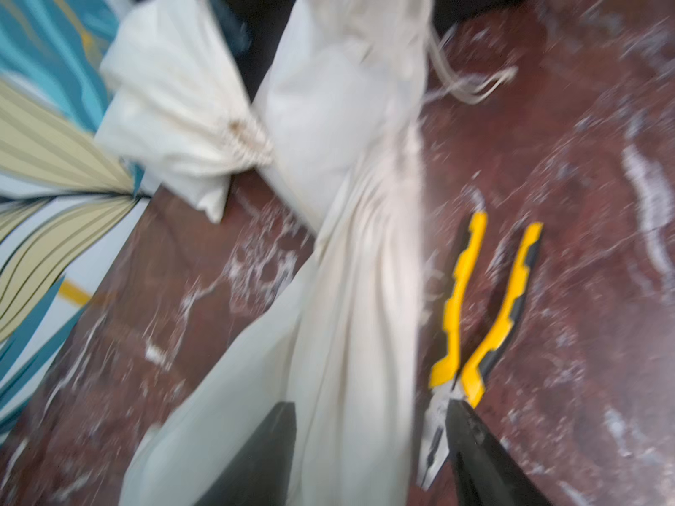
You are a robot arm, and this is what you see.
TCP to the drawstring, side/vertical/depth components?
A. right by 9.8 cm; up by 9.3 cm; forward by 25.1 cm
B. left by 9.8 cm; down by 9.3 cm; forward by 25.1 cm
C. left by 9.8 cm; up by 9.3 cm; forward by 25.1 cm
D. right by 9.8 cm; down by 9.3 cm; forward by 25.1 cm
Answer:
A.
